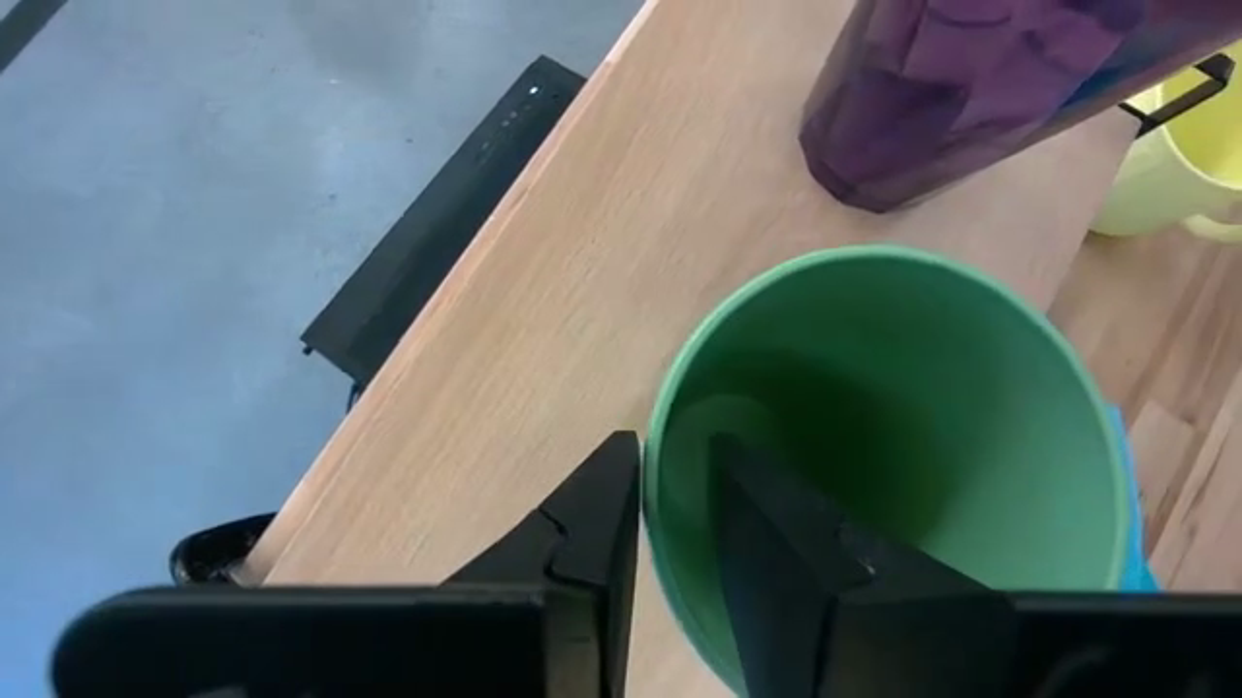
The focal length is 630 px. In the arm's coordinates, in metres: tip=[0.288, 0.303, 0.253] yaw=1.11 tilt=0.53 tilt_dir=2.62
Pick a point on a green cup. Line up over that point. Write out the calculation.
Green cup: pixel (878, 367)
Where the gripper would land: (643, 465)
Gap right in the image ≈ 0.047 m
Gap up in the image ≈ 0.021 m
Image right, in the arm's axes = (cos(yaw), sin(yaw)) = (cos(1.11), sin(1.11)) = (0.445, 0.896)
Image up, in the arm's axes = (-sin(yaw), cos(yaw)) = (-0.896, 0.445)
Move = gap right · image right + gap up · image up = 0.047 · (0.445, 0.896) + 0.021 · (-0.896, 0.445) = (0.002, 0.051) m
Goal = tip + move = (0.288, 0.303) + (0.002, 0.051) = (0.290, 0.354) m
Length of the move = √(0.002² + 0.051²) = 0.051 m
Lined up before moving (within 0.02 m)? 0.051 ≥ 0.02, so no
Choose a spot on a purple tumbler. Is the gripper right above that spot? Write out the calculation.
Purple tumbler: pixel (959, 78)
Where the gripper would land: (643, 465)
Gap right in the image ≈ 0.077 m
Gap up in the image ≈ 0.099 m
Image right, in the arm's axes = (cos(yaw), sin(yaw)) = (cos(1.11), sin(1.11)) = (0.445, 0.896)
Image up, in the arm's axes = (-sin(yaw), cos(yaw)) = (-0.896, 0.445)
Move = gap right · image right + gap up · image up = 0.077 · (0.445, 0.896) + 0.099 · (-0.896, 0.445) = (-0.054, 0.113) m
Goal = tip + move = (0.288, 0.303) + (-0.054, 0.113) = (0.234, 0.416) m
Length of the move = √((-0.054)² + 0.113²) = 0.125 m
Lined up (within 0.02 m)? 0.125 ≥ 0.02, so no
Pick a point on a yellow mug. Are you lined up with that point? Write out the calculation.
Yellow mug: pixel (1178, 177)
Where the gripper would land: (643, 465)
Gap right in the image ≈ 0.292 m
Gap up in the image ≈ 0.152 m
Image right, in the arm's axes = (cos(yaw), sin(yaw)) = (cos(1.11), sin(1.11)) = (0.445, 0.896)
Image up, in the arm's axes = (-sin(yaw), cos(yaw)) = (-0.896, 0.445)
Move = gap right · image right + gap up · image up = 0.292 · (0.445, 0.896) + 0.152 · (-0.896, 0.445) = (-0.006, 0.329) m
Goal = tip + move = (0.288, 0.303) + (-0.006, 0.329) = (0.282, 0.632) m
Length of the move = √((-0.006)² + 0.329²) = 0.329 m
Lined up (within 0.02 m)? 0.329 ≥ 0.02, so no
